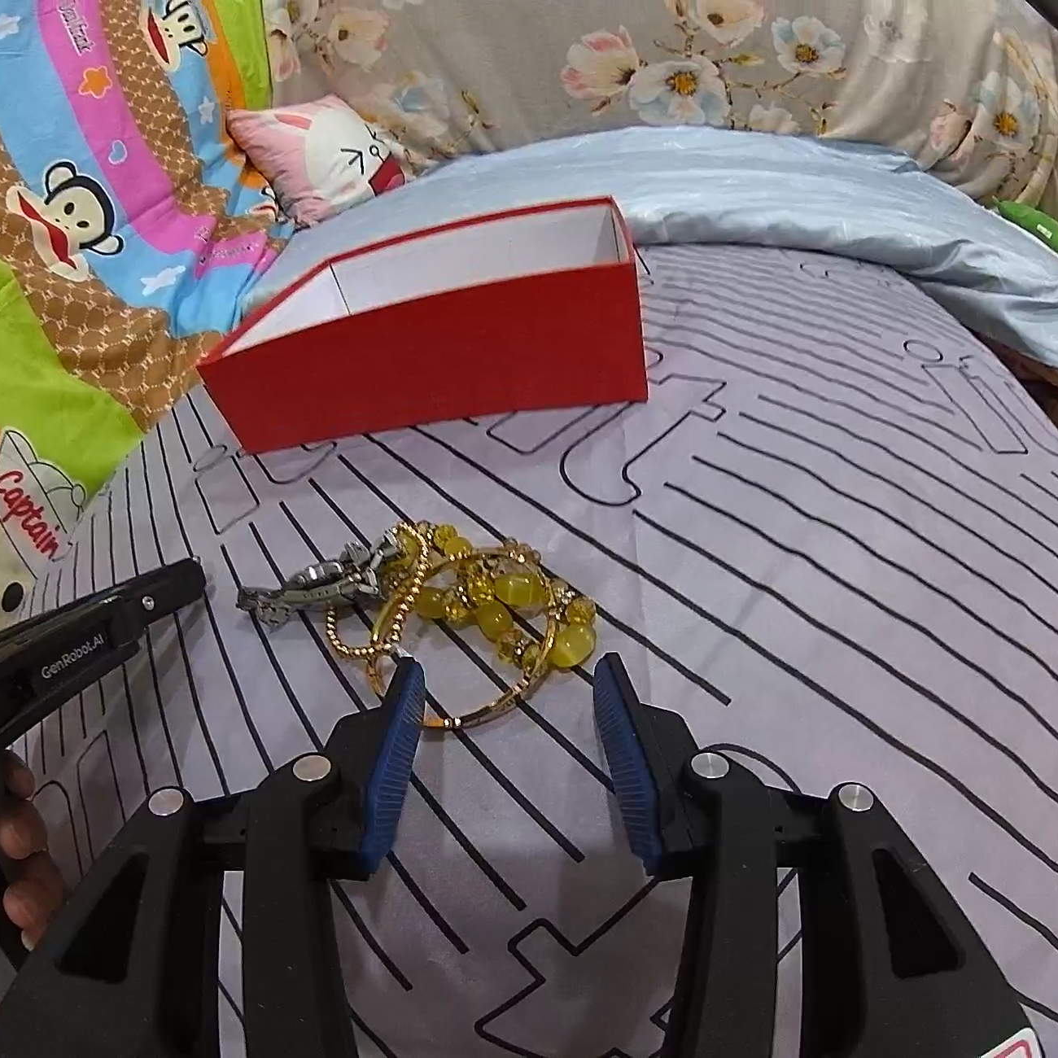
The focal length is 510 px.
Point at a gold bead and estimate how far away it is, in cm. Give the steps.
Pixel: (575, 640)
Edge pixels: (553, 665), (591, 627)
Size in pixels = √((591 - 553)² + (665 - 627)²) = 54 px
True size ≈ 1.5 cm
Depth = focal length · true size / size in pixels = 510 · 1.5 / 54 = 14.2 cm
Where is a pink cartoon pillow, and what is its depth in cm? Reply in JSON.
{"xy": [322, 159], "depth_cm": 73.7}
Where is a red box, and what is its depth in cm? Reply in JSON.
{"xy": [516, 310], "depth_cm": 18.8}
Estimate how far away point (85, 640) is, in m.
0.104
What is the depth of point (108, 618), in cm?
11.5
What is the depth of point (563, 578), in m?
0.161
